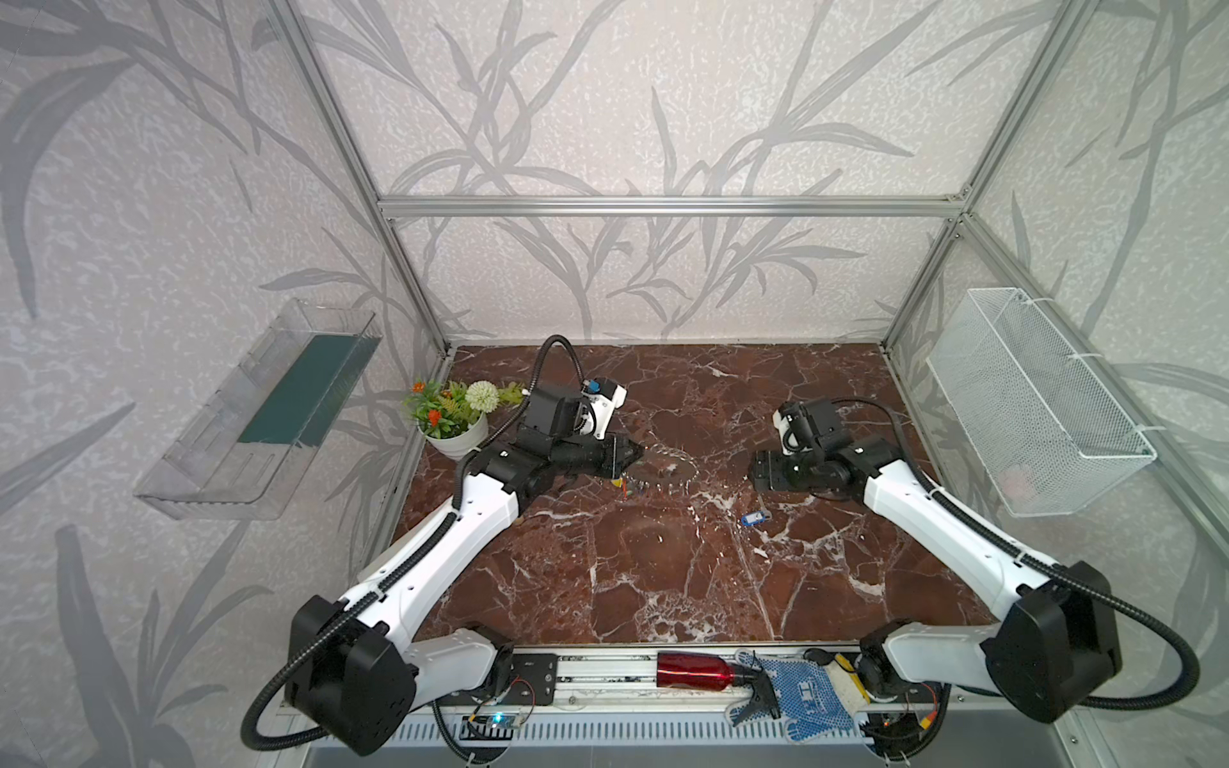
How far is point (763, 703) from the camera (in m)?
0.711
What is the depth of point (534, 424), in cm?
60.1
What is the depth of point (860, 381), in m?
1.171
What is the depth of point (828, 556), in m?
0.883
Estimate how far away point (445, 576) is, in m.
0.468
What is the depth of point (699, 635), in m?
0.796
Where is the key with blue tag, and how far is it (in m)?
(758, 517), 0.926 m
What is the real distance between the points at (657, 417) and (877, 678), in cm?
62.7
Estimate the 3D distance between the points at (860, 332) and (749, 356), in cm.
32.5
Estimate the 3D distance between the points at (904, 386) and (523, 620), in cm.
104.3
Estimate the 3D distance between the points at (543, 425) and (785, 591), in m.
0.555
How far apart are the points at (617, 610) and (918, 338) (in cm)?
96.4
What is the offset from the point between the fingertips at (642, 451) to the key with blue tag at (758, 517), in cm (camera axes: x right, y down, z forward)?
22.6, 15.2, 15.7
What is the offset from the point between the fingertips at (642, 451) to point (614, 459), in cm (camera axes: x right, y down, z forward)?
-3.9, -0.3, -10.2
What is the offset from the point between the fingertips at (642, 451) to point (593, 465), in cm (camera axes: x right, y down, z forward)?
-7.0, 0.7, -9.5
